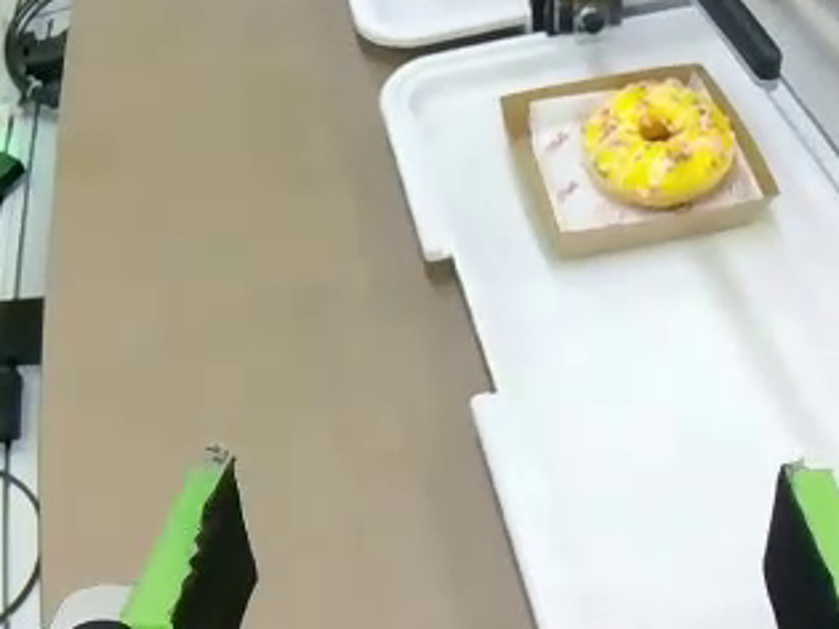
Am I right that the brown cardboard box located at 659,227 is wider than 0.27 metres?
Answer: no
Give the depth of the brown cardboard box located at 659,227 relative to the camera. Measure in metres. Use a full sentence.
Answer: The brown cardboard box located at 659,227 appears at a camera distance of 0.558 metres.
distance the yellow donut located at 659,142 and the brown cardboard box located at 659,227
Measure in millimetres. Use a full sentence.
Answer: The estimated distance from the brown cardboard box located at 659,227 to the yellow donut located at 659,142 is 54 millimetres.
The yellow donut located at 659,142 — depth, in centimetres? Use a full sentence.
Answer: In this image, the depth of the yellow donut located at 659,142 is roughly 57.5 centimetres.
